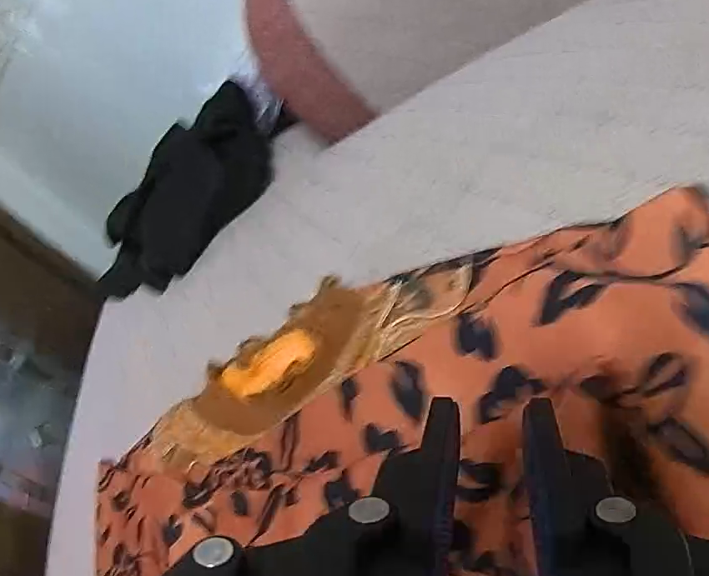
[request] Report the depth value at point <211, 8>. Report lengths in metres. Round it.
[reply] 0.71
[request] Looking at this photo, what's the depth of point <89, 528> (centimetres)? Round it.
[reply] 48
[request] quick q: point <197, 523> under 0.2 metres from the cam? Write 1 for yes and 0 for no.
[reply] 0
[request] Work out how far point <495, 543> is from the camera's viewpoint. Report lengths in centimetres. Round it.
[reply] 16
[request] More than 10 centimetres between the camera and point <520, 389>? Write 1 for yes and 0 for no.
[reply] 1
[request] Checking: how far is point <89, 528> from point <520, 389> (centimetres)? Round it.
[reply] 53
